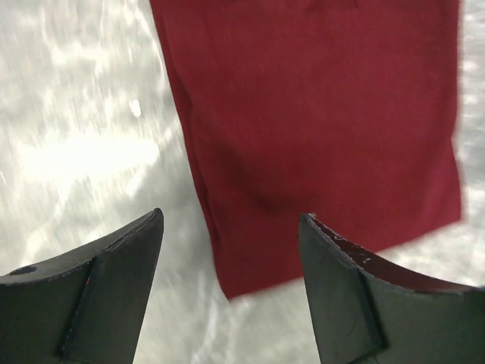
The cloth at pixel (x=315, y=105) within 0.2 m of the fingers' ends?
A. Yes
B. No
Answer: A
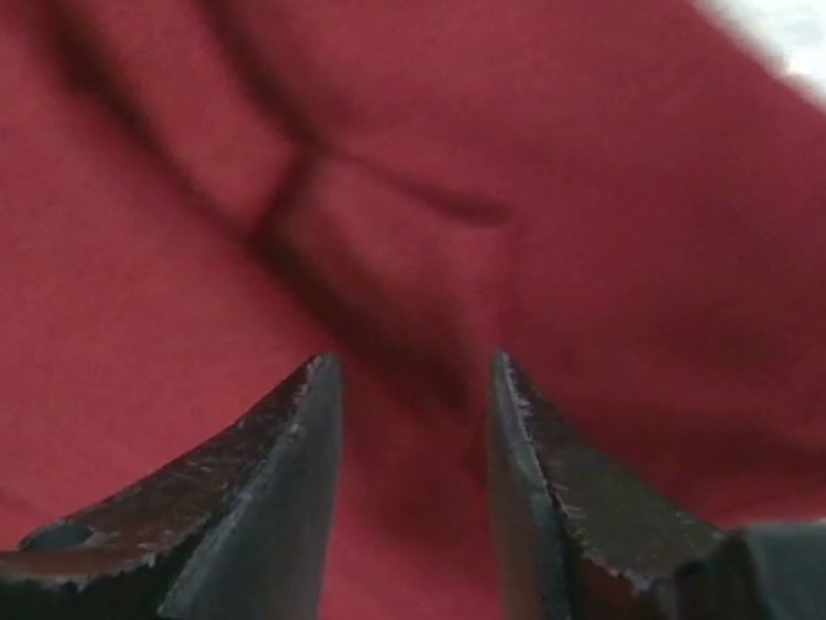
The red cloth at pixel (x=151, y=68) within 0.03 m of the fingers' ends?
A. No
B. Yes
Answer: A
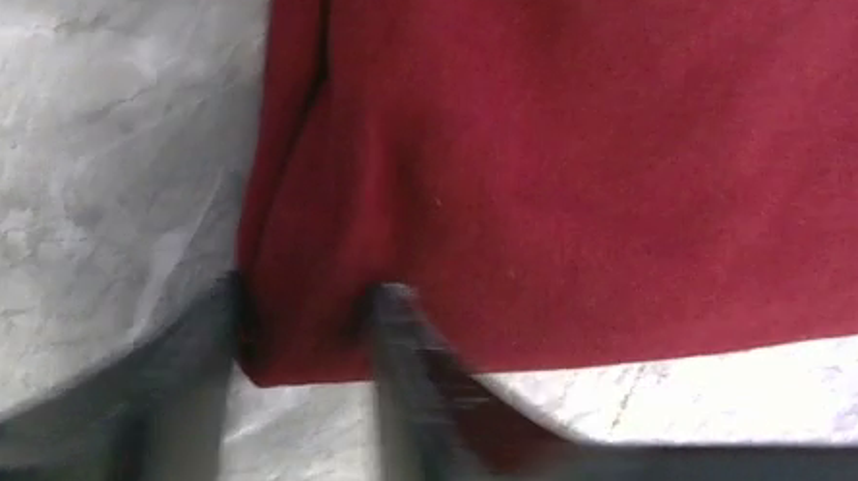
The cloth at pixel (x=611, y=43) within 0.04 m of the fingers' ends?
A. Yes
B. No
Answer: B
